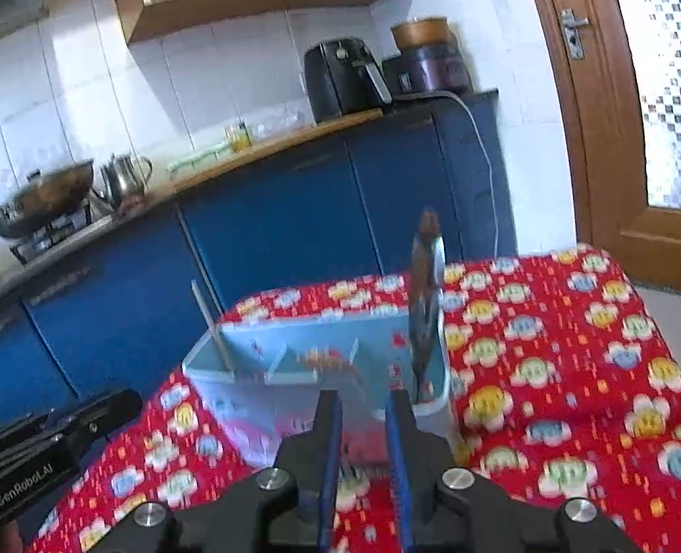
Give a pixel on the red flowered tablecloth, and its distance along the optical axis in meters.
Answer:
(569, 389), 0.281 meters

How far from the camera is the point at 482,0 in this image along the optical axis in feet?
3.966

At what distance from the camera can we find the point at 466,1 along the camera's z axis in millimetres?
1258

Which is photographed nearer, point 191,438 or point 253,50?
point 191,438

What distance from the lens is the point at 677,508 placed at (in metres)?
0.151

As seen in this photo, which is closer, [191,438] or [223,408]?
[223,408]

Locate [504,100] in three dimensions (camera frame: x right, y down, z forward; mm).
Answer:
(627, -698, 1380)

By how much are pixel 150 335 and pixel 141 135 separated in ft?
2.388

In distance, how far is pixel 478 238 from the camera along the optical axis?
1463mm

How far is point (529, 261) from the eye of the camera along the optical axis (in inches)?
19.45

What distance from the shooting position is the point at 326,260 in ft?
3.417

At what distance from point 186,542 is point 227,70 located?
149.9 cm

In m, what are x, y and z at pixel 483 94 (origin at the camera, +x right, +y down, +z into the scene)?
(0.527, -0.693, 1.343)

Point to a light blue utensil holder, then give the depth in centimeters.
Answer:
(287,403), 25.5 centimeters

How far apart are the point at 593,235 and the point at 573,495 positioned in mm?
1447

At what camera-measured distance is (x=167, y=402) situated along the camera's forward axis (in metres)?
0.440

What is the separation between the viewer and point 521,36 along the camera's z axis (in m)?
1.186

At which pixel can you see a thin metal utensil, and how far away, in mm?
[214, 330], 328 mm

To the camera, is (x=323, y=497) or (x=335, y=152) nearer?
(x=323, y=497)

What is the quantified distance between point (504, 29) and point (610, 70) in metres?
0.425
